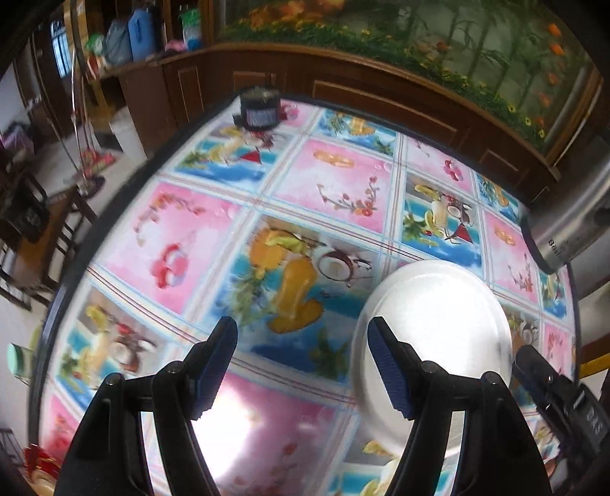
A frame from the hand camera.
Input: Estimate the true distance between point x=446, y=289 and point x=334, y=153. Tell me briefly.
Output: approx 220 millimetres
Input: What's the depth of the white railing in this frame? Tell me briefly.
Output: I don't see the white railing anywhere in the frame.
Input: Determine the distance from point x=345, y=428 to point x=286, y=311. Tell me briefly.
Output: ~109 millimetres
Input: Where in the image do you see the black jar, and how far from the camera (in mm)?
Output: x=260, y=111, 269 millimetres
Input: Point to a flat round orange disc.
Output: This photo doesn't show any flat round orange disc.
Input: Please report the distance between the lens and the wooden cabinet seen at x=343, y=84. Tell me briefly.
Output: Estimated at 785 millimetres.
